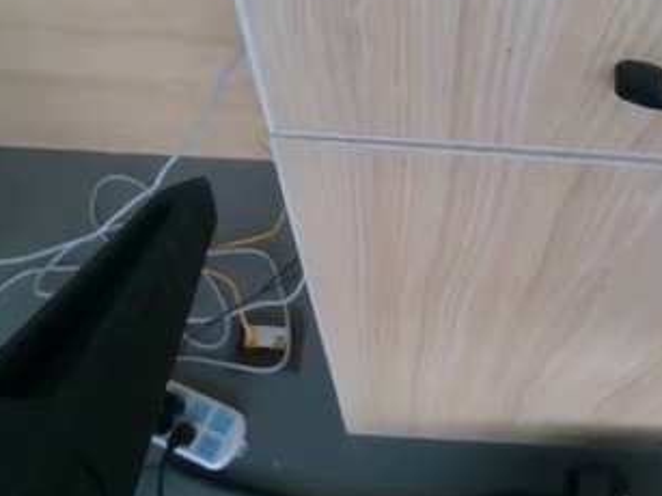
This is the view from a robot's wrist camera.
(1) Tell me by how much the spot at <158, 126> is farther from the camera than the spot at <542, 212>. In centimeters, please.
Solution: about 67.1 cm
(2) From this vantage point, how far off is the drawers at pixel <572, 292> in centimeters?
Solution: about 46.7 cm
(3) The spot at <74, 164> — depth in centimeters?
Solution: about 111.4 cm
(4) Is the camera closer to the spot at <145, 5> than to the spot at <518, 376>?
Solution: no
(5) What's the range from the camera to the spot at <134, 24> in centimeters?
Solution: about 87.5 cm
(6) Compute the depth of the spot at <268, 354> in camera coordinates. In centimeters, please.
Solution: about 98.1 cm
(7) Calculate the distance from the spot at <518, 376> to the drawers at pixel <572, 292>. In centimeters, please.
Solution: about 19.5 cm
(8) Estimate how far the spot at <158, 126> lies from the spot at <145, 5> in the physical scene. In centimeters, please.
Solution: about 23.1 cm
